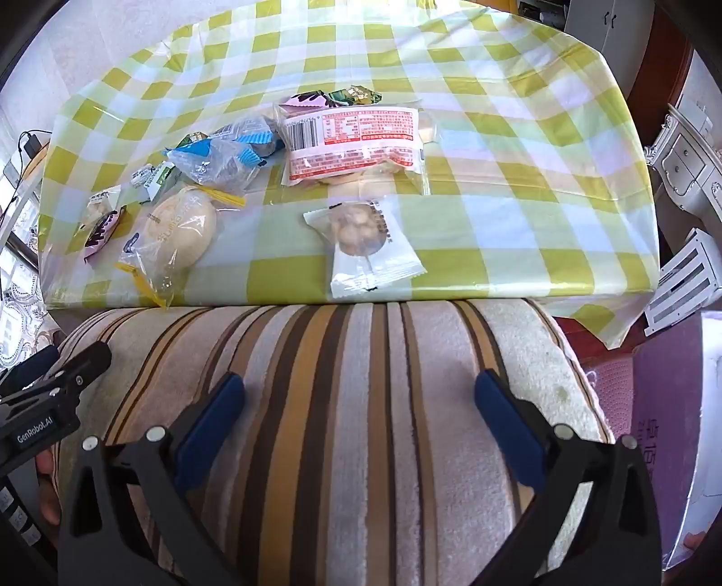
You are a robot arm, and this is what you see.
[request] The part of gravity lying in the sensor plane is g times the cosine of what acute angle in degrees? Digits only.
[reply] 65
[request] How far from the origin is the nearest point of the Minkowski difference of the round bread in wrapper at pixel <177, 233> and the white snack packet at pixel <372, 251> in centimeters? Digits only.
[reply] 7
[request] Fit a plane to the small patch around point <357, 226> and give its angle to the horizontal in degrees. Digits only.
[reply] 13
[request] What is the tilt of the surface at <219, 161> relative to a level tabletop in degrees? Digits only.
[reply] 33
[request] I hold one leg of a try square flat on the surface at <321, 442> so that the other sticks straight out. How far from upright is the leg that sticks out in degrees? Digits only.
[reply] 27
